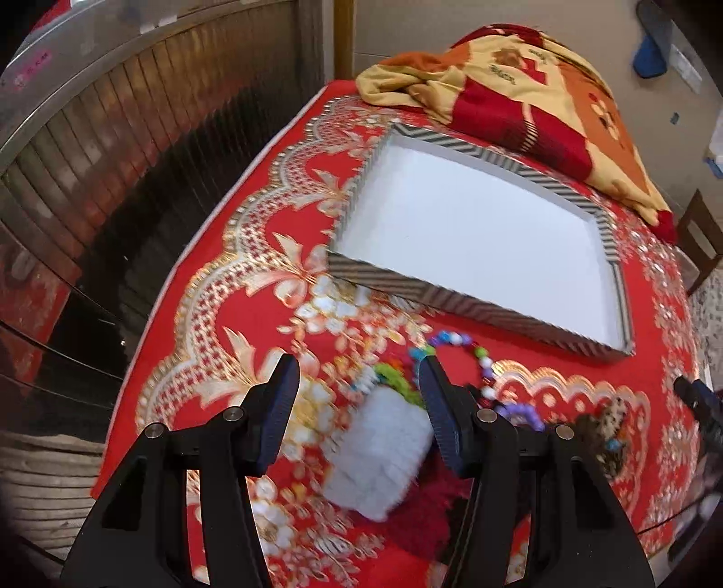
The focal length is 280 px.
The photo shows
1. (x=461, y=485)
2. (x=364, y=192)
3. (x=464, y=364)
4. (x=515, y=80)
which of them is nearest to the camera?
(x=461, y=485)

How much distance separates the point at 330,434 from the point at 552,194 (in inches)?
15.53

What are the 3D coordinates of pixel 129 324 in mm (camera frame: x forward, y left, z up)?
(286, 313, -39)

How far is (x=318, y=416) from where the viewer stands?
188 millimetres

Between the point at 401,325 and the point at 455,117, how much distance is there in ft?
1.14

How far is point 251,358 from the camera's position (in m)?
0.20

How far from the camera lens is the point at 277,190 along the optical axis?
28.7 centimetres

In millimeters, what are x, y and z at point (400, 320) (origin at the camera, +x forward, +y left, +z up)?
(225, -35, -19)

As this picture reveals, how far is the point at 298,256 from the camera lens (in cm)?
24.8

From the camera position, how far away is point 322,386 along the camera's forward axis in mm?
199

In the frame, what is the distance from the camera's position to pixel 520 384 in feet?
0.66

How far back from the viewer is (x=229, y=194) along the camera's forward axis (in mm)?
290

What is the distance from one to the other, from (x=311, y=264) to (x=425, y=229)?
116 millimetres

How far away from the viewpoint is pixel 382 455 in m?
0.14

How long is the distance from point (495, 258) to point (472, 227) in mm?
42

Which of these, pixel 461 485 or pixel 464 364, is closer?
pixel 461 485

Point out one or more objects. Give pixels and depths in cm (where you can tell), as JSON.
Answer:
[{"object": "metal shutter", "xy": [113, 135]}, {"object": "shallow striped-rim tray", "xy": [452, 298], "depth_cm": 20.3}, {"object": "colourful bead string", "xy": [456, 339]}]

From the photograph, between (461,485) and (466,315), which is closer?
(461,485)
